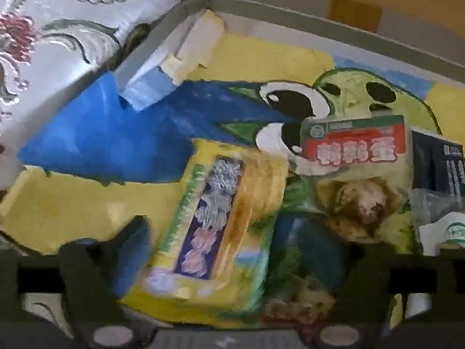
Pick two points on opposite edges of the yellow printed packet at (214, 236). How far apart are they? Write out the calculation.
Real size ≈ 4.7 cm
Endpoints: (174, 218), (267, 259)
Apparent size = √((267 − 174)² + (259 − 218)²) = 102 px
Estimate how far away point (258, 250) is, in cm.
16.8
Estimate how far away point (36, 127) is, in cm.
18.8
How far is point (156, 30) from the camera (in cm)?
25.9
